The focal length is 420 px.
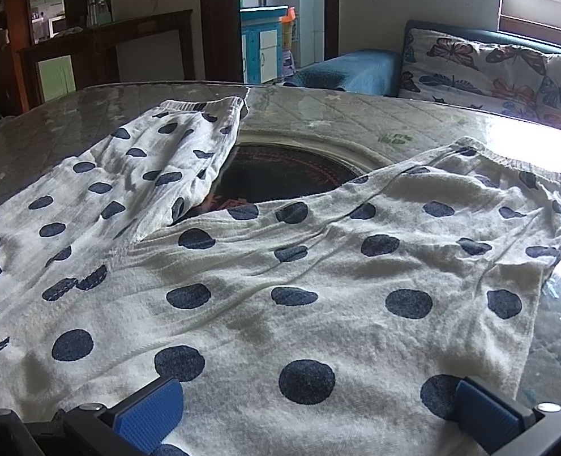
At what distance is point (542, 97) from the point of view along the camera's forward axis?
1.395 metres

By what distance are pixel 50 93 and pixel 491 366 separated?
4668 millimetres

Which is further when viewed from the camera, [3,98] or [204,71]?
[3,98]

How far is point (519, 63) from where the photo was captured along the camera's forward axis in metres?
1.409

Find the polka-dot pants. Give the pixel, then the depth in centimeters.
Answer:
[295,286], 20.4 centimeters

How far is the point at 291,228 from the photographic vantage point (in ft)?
0.834

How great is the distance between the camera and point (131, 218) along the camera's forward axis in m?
0.282

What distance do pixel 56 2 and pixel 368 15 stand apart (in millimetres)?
4001

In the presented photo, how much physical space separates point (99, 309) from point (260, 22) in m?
3.360

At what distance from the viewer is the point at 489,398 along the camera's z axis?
0.106 m

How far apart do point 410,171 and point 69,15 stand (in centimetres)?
355.1

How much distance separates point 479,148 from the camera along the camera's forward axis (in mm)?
325

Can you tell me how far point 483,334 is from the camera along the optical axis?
0.521ft

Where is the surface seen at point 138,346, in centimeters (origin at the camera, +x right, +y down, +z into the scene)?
(-6.2, 5.0, 17.0)

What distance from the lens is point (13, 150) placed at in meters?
0.470

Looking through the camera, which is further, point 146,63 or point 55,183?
point 146,63

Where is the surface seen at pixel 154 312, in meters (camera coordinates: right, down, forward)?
(-0.061, 0.039, 0.194)
